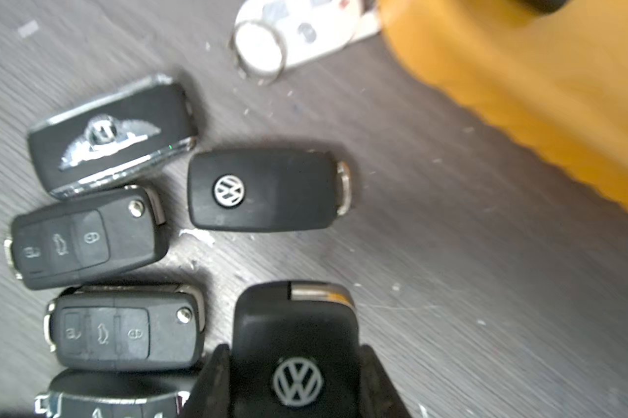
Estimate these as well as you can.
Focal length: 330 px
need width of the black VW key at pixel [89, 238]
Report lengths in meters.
Looks like 0.033 meters.
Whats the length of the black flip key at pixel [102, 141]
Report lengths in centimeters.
About 6.8 centimeters.
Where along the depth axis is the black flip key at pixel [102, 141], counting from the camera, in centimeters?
About 13.6 centimeters from the camera.
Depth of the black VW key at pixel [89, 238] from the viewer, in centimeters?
It's 13.8 centimeters away.
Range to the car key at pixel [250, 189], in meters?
Close to 0.137 meters.
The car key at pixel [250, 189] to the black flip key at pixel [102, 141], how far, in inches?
Just about 2.5 inches.
